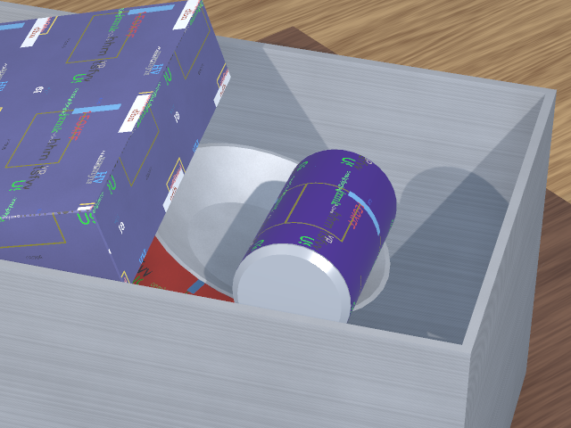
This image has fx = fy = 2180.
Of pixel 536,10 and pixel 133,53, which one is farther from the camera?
pixel 536,10
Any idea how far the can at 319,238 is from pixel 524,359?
0.9 feet
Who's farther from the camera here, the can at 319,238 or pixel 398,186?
pixel 398,186
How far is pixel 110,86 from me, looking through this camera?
4.1 feet
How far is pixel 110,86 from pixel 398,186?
0.7 feet
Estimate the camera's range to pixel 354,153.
4.1 feet
